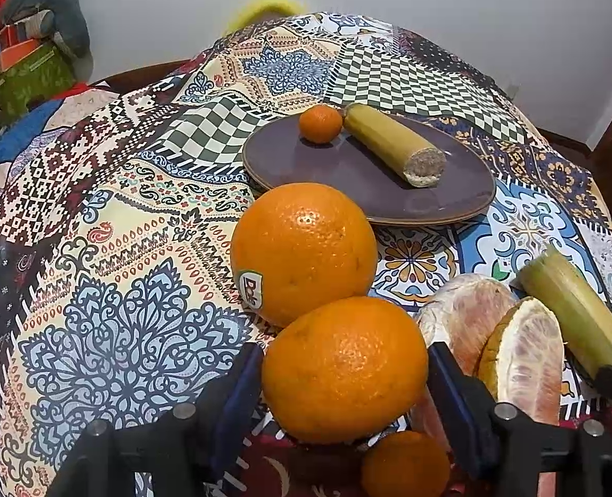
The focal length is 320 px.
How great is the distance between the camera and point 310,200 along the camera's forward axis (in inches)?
5.00

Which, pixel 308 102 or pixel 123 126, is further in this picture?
pixel 308 102

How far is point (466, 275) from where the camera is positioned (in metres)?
0.156

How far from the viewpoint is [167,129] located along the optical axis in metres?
0.254

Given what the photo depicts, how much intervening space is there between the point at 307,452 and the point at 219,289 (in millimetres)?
89

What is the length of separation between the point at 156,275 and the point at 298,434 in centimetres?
11.3

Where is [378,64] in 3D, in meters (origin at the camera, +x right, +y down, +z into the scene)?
(0.100, -0.280, 0.414)

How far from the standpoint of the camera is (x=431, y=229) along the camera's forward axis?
0.200m

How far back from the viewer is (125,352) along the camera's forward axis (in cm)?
13.0

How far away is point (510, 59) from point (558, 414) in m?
1.761

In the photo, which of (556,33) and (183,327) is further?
(556,33)

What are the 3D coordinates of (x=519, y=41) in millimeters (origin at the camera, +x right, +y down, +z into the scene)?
(1012, -1073, 1072)

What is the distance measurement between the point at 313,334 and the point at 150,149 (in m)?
0.192

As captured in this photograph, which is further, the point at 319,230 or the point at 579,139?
the point at 579,139

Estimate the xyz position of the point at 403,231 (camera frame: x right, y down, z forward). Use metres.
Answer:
(0.062, -0.011, 0.197)

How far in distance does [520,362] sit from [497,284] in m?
0.053

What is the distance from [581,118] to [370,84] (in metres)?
2.075

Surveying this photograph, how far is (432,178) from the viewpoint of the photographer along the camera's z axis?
0.714 ft

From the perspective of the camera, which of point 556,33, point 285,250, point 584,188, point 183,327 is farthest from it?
point 556,33

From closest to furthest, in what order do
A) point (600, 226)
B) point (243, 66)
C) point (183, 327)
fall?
point (183, 327) → point (600, 226) → point (243, 66)

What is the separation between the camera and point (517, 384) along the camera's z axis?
106 mm

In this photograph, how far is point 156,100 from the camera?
0.967 feet

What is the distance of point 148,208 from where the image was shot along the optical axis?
0.189 m
